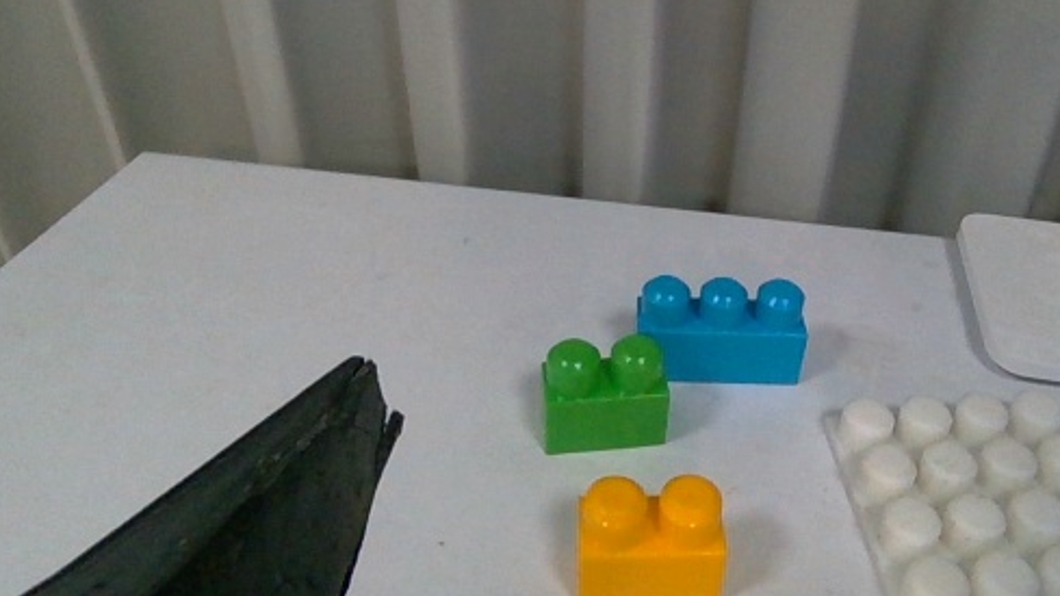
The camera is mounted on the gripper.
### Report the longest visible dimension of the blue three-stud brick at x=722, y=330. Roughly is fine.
About 10cm.

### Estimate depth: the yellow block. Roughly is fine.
About 37cm.

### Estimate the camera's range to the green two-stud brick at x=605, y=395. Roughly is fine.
About 44cm.

